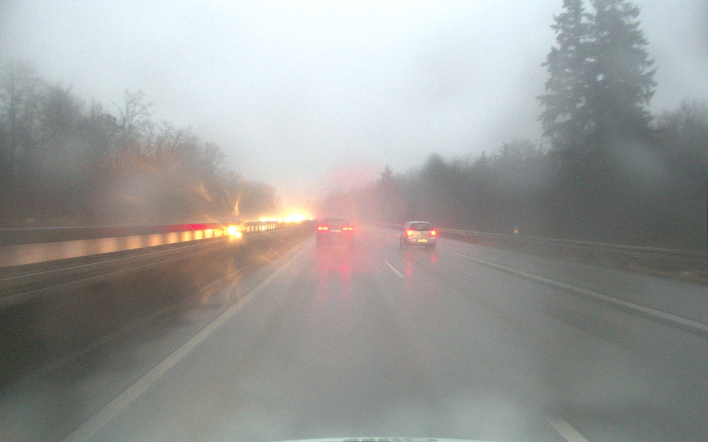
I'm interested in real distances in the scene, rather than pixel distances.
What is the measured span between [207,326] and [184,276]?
3041mm

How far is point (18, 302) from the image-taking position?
6.63 meters

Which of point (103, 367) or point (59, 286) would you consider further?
point (59, 286)

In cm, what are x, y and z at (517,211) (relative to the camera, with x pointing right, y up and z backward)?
(892, 30, -3361)

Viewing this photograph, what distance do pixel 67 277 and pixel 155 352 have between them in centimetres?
195

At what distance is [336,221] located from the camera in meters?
27.4

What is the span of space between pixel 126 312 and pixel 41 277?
1114 mm

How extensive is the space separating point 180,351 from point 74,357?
1101mm

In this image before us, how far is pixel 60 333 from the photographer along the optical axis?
20.7ft

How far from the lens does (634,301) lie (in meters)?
11.6

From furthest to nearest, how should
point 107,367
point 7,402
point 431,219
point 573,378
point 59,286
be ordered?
1. point 431,219
2. point 59,286
3. point 107,367
4. point 573,378
5. point 7,402

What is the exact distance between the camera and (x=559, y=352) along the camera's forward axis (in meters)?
7.00

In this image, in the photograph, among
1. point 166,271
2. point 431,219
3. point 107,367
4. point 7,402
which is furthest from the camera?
point 431,219

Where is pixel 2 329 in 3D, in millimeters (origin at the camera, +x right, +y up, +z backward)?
(-3783, -1129, -6296)

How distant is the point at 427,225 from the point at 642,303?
1873 cm

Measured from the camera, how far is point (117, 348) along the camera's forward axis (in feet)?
22.9

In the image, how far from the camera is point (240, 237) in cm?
2436

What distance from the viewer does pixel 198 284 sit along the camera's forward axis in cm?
1150

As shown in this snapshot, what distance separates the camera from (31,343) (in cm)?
585

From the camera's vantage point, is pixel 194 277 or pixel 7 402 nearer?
pixel 7 402

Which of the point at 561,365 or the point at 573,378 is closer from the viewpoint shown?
the point at 573,378

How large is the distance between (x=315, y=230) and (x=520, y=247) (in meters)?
12.7

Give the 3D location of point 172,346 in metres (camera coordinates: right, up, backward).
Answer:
(-2.22, -1.45, -7.04)
